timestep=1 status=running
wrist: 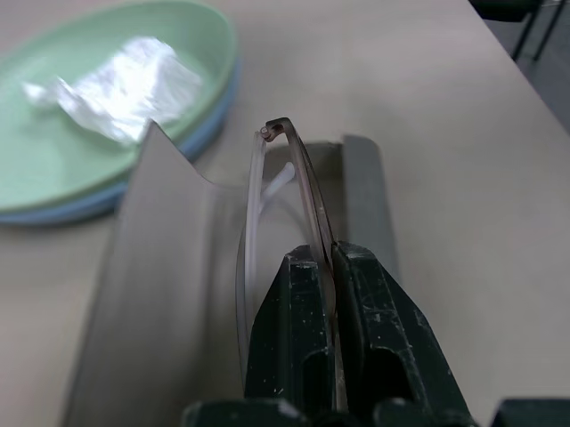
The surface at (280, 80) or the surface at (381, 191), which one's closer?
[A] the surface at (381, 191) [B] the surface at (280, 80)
[A]
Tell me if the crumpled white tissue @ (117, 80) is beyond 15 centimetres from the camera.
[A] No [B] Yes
[B]
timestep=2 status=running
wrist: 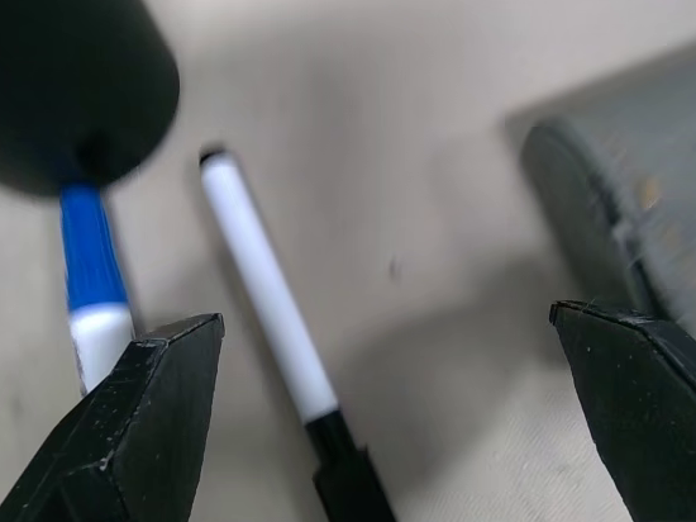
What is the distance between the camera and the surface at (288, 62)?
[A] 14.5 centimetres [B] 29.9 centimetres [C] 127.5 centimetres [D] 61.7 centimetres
[A]
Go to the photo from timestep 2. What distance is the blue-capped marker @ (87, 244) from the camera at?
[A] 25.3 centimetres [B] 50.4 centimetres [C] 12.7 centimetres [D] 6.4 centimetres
[C]
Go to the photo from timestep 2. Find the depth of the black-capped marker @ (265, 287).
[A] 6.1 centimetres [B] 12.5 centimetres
[B]
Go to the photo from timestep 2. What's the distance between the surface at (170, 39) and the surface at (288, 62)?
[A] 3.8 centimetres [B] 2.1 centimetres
[A]
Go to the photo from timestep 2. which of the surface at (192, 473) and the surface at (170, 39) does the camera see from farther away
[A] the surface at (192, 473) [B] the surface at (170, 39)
[B]
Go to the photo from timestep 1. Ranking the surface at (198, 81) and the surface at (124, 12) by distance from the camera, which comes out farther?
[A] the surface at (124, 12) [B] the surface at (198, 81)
[A]
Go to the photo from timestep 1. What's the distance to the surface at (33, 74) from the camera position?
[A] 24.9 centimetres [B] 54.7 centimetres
[A]
